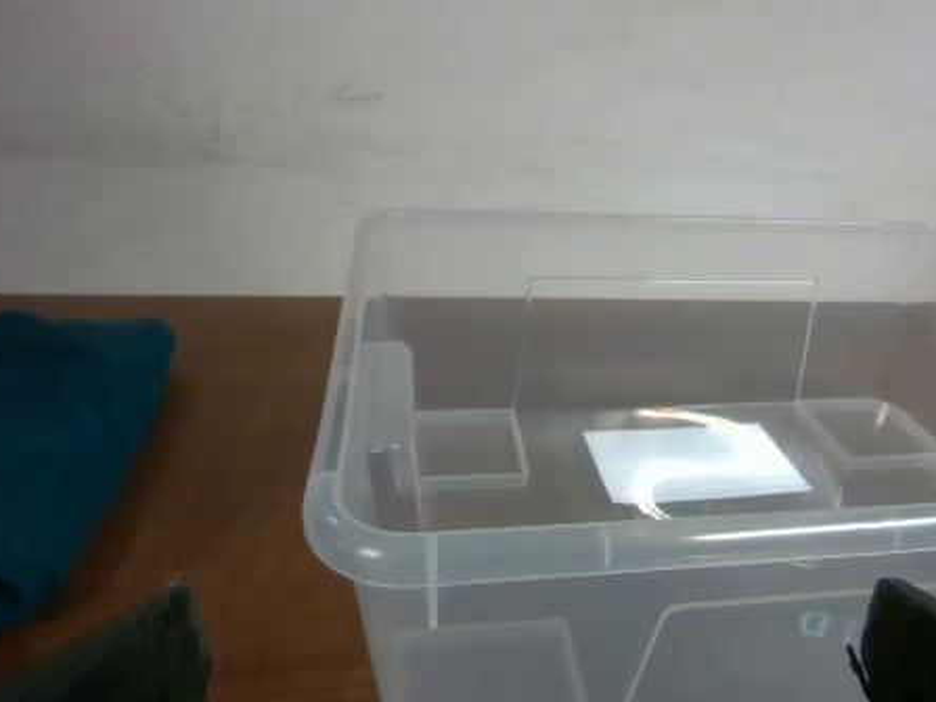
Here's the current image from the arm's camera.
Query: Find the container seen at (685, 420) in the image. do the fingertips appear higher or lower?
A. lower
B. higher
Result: A
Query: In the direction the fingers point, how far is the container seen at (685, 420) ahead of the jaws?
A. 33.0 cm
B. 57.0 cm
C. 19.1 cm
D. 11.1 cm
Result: A
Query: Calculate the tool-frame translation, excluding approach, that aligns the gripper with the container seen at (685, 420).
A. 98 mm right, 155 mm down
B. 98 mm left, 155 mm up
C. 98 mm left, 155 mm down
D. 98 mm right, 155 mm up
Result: A
